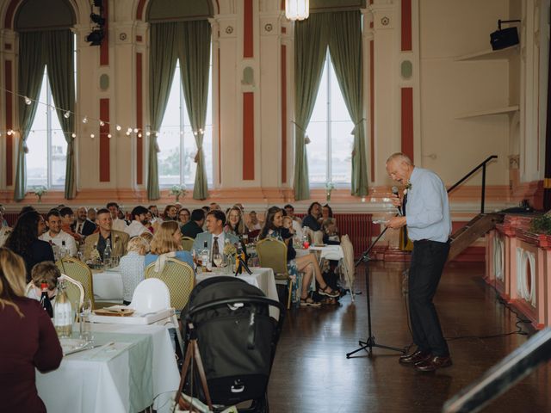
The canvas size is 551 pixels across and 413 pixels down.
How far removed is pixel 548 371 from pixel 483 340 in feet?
3.76

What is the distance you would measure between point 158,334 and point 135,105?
468 inches

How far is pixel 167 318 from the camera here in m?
3.85

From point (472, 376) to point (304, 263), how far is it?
3624 mm

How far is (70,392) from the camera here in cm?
283

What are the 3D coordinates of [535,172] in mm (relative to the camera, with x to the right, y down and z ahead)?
(4271, -560, 10203)

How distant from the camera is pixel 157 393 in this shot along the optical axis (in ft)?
11.3

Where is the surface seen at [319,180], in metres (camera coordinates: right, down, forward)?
(1.03, -0.61, 14.42)

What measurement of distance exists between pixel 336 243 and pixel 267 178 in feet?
12.4

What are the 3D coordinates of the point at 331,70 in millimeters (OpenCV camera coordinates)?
(1298, -3121, 14273)

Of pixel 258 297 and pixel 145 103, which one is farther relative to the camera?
pixel 145 103

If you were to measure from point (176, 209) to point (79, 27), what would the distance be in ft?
18.9

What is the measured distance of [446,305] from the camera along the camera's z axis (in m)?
7.93

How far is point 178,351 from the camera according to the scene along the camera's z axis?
4.54 meters

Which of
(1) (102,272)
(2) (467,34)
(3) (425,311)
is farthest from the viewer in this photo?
(2) (467,34)

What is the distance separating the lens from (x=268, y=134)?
13781 mm

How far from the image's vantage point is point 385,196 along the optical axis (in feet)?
43.8

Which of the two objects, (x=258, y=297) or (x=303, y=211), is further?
(x=303, y=211)

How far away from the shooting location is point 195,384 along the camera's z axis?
10.5ft

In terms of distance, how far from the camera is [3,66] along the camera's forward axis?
49.7ft

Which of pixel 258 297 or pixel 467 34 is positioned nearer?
pixel 258 297

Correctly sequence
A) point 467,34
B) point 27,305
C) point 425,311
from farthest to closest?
point 467,34 > point 425,311 > point 27,305

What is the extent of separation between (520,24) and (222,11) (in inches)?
249
